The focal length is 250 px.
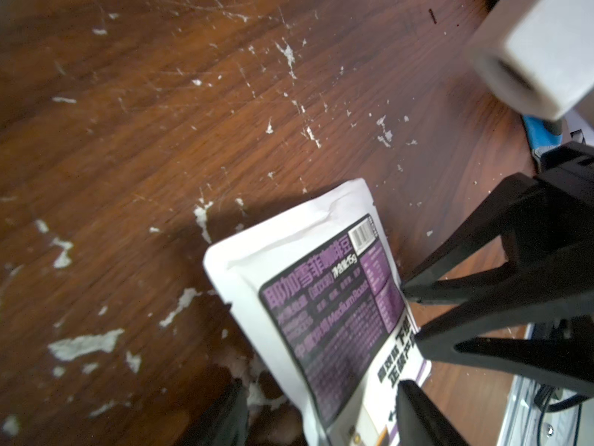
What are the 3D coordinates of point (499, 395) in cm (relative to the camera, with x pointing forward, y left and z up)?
(18.1, -16.7, -13.2)

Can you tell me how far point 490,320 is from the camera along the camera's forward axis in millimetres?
86

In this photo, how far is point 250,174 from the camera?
109 mm

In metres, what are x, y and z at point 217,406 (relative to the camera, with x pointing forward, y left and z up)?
(0.077, 0.024, -0.053)

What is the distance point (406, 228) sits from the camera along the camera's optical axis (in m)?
0.151

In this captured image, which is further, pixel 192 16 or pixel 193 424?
pixel 192 16

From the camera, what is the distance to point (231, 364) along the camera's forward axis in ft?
0.309

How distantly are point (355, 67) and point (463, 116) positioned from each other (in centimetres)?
11.7

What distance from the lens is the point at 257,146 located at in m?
0.112

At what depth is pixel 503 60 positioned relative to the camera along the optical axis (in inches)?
2.97

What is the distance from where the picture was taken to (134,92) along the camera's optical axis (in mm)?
94

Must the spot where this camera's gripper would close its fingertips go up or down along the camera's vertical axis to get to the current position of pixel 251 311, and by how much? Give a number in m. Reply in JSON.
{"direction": "up", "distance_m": 0.029}

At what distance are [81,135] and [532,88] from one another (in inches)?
5.54

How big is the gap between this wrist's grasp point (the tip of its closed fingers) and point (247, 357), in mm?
30

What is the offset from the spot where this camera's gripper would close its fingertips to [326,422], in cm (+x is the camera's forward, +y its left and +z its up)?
(0.0, -0.2, -1.5)

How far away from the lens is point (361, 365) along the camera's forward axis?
10.5 cm

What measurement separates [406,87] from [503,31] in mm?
98

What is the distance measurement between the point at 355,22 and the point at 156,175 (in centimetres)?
13.9

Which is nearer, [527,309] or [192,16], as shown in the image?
[527,309]

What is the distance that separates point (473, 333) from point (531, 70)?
8.8cm

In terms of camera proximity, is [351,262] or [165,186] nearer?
[165,186]

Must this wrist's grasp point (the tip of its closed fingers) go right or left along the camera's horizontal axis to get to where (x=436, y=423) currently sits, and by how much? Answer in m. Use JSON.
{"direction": "right", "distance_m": 0.030}

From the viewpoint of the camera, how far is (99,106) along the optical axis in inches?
3.50

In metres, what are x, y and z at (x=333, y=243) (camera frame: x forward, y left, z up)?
(0.111, -0.017, -0.009)

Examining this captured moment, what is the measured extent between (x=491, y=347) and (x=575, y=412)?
1.049 feet
